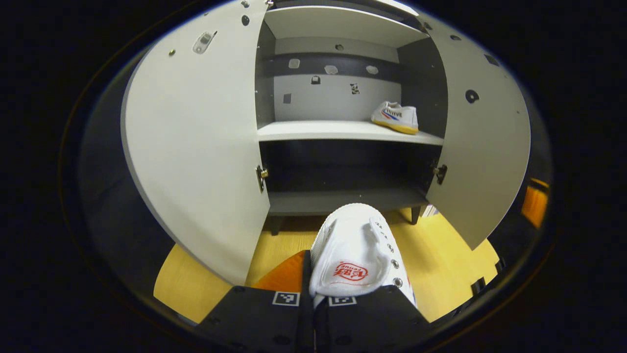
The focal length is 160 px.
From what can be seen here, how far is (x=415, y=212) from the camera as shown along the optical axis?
41.2cm

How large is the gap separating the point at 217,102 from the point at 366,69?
551 mm

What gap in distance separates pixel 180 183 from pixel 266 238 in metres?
0.373

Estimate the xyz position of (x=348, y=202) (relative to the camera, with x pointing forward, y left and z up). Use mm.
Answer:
(379, -85, -69)

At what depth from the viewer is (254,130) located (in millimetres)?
281

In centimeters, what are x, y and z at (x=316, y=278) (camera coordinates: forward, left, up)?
(8.2, -0.2, -7.5)

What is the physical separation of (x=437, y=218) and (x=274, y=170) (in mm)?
643

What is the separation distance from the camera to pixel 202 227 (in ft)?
0.443

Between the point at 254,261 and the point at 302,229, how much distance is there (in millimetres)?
183

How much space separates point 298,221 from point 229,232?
0.310 m

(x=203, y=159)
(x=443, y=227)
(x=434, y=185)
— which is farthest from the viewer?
(x=443, y=227)

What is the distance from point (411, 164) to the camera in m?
0.465

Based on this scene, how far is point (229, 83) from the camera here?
159 mm

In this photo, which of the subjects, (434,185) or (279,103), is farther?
(279,103)

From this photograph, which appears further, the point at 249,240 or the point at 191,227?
the point at 249,240

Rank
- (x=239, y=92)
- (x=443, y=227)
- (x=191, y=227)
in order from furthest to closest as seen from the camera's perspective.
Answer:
(x=443, y=227)
(x=239, y=92)
(x=191, y=227)

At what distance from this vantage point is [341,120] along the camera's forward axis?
546 millimetres

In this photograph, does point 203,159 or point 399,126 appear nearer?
point 203,159

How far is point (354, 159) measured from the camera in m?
0.585

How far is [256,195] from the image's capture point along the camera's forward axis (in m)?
0.305

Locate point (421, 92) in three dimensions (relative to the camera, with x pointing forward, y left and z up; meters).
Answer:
(0.350, -0.357, 0.319)

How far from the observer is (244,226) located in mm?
240

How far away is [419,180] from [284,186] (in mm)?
425
